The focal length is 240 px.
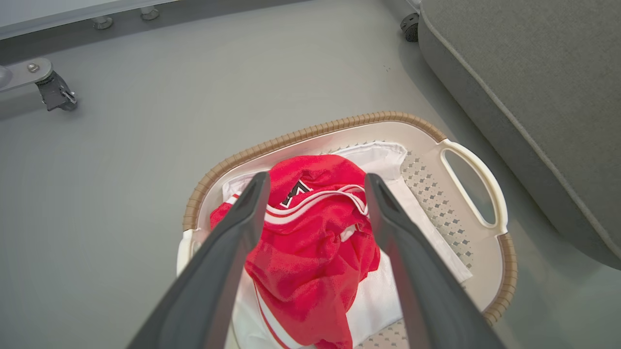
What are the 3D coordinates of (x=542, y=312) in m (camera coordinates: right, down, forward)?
(0.393, 0.222, 0.377)

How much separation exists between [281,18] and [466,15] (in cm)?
40.7

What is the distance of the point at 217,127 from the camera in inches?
17.27

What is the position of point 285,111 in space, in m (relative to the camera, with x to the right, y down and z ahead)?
(-0.052, -0.144, 0.469)

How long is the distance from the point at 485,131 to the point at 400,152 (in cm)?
21.8

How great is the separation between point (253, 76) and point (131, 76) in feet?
0.805

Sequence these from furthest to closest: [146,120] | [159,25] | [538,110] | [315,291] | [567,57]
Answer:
[159,25]
[146,120]
[538,110]
[567,57]
[315,291]

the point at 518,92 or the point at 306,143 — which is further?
the point at 518,92

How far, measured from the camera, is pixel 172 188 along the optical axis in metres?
0.387

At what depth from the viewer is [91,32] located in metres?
0.489

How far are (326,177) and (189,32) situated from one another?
512 mm

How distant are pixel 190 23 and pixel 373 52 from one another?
17.12 inches

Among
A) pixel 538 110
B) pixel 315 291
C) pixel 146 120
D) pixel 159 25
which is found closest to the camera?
pixel 315 291

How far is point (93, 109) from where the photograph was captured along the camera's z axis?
423 millimetres

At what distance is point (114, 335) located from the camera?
0.994 feet

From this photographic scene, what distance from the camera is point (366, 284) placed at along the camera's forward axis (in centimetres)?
30.7

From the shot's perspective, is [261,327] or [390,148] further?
[390,148]

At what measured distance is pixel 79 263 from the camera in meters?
0.329

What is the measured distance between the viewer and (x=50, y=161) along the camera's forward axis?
1.241 ft

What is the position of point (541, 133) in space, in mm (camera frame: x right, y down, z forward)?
(336, -74, 331)

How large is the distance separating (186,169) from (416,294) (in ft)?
1.383

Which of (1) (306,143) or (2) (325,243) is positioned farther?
(1) (306,143)

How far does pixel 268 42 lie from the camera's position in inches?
20.99
